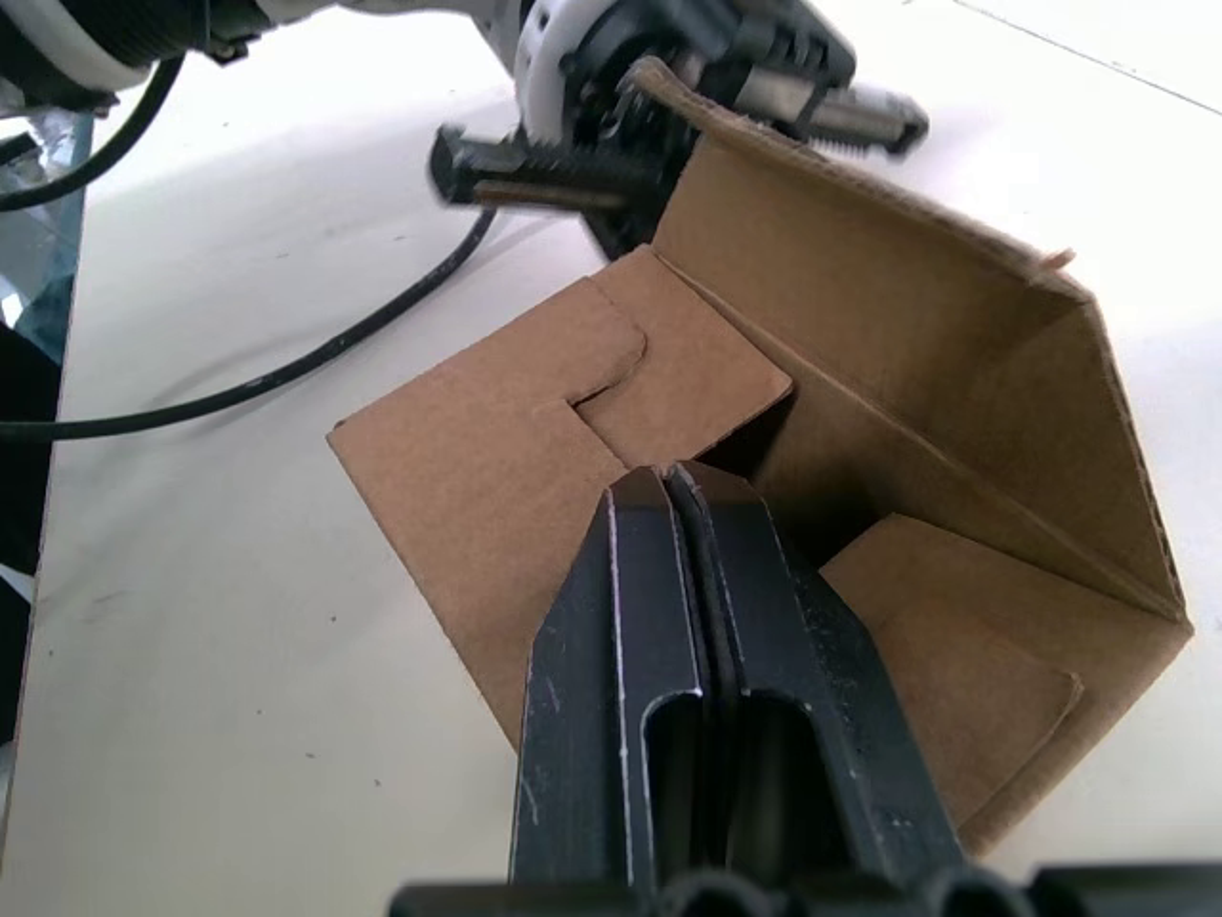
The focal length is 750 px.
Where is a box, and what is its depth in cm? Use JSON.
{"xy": [948, 459], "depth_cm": 9.1}
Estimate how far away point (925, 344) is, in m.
0.086
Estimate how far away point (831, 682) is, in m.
0.061
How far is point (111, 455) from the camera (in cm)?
22.0
